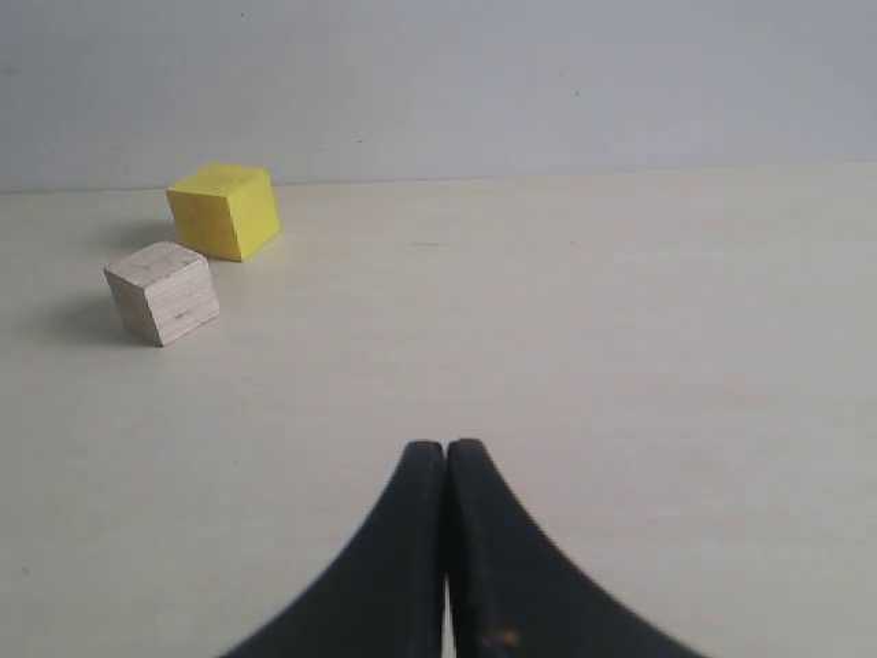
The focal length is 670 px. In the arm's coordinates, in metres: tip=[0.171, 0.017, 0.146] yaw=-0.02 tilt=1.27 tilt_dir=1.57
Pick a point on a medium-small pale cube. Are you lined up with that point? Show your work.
Medium-small pale cube: pixel (162, 291)
Where the gripper would land if lowered straight down: below the picture
Error right in the picture ≈ -0.190 m
Error up in the picture ≈ 0.294 m
Picture right, in the arm's axes = (cos(yaw), sin(yaw)) = (cos(-0.02), sin(-0.02)) = (1.000, -0.020)
Picture up, in the arm's axes = (-sin(yaw), cos(yaw)) = (0.020, 1.000)
Move = error right × picture right + error up × picture up = -0.190 × (1.000, -0.020) + 0.294 × (0.020, 1.000) = (-0.184, 0.298) m
New position = tip + move = (0.171, 0.017) + (-0.184, 0.298) = (-0.013, 0.315) m
Length of the move = √((-0.184)² + 0.298²) = 0.350 m
Lined up (within 0.02 m)? 0.350 ≥ 0.02, so no
